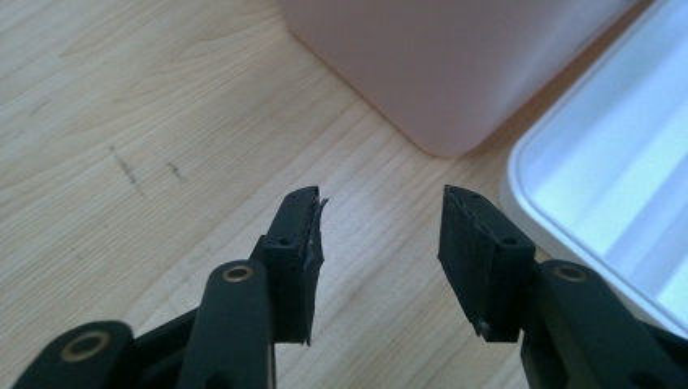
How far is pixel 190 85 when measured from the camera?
0.683ft

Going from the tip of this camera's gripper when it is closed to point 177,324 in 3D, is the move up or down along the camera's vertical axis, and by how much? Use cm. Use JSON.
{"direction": "down", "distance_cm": 1.8}

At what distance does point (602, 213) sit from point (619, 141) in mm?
43

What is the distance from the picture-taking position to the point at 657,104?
0.19 m

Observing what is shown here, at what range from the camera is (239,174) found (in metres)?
0.19

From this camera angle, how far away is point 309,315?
0.08m

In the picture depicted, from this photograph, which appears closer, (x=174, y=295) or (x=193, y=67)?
(x=174, y=295)

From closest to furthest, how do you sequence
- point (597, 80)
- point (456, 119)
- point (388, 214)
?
point (456, 119) → point (388, 214) → point (597, 80)

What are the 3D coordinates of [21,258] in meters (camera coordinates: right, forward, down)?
(-0.163, 0.177, 0.033)

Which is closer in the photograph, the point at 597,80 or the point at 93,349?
the point at 93,349

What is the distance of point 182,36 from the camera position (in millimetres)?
221

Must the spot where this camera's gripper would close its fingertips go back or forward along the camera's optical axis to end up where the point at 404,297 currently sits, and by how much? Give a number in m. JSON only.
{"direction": "forward", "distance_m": 0.051}

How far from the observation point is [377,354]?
0.15 m

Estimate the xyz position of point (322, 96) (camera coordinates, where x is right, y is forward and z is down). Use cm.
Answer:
(-1.2, 20.2, -5.6)

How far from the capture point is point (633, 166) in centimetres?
18.0

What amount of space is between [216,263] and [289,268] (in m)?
0.11

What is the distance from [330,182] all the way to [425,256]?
61 millimetres

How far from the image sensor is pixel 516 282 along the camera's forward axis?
0.239ft

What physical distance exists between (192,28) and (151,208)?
4.73 inches

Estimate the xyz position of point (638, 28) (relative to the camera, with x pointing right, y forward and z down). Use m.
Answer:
(0.177, 0.209, -0.099)

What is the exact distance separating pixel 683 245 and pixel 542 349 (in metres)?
0.16

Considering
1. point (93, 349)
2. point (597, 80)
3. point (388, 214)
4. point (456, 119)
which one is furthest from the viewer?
point (597, 80)

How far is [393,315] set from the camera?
6.33 inches

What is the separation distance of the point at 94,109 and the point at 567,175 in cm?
26.6

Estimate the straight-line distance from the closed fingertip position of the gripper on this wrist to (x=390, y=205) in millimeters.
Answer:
67

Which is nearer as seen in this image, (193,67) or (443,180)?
(443,180)

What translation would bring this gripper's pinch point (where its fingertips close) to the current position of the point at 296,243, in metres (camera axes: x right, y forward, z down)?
(-0.021, -0.038, 0.004)
